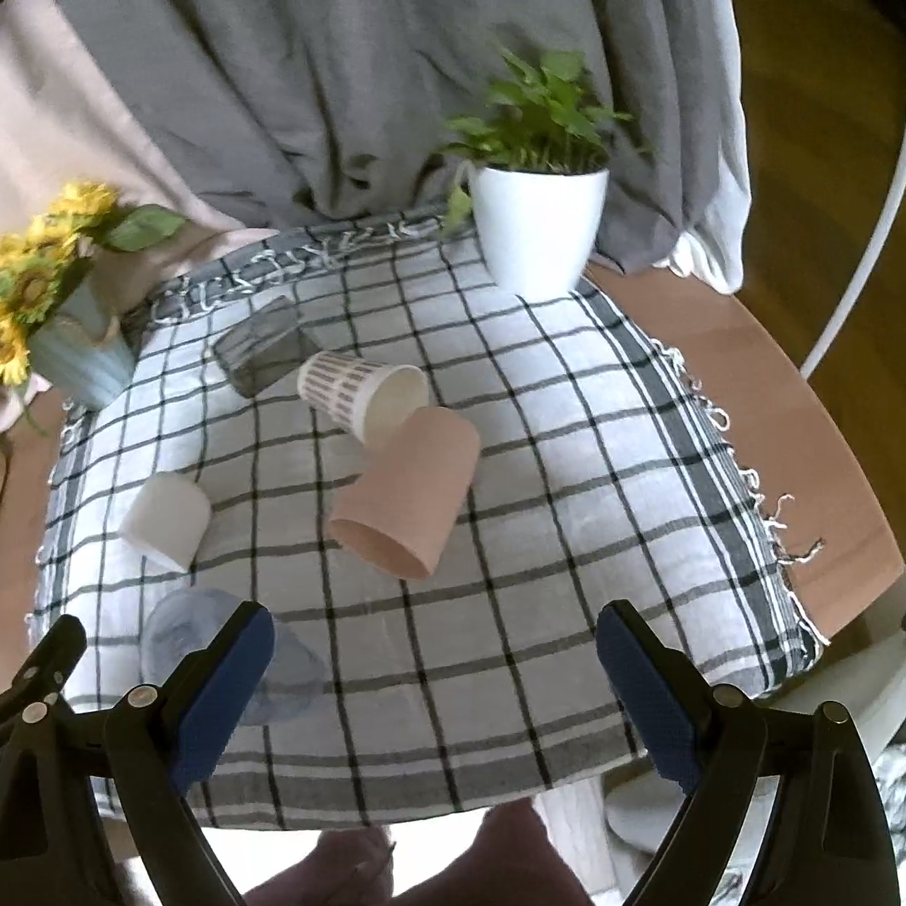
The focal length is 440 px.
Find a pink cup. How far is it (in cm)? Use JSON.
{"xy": [394, 517], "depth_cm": 24.8}
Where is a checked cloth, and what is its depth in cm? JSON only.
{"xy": [468, 692], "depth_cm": 25.8}
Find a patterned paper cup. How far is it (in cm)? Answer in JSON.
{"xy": [366, 396], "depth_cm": 30.0}
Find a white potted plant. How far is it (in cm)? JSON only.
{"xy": [539, 157], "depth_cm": 32.3}
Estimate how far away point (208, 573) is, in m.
0.317
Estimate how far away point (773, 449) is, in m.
0.318
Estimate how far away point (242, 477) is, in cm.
35.9
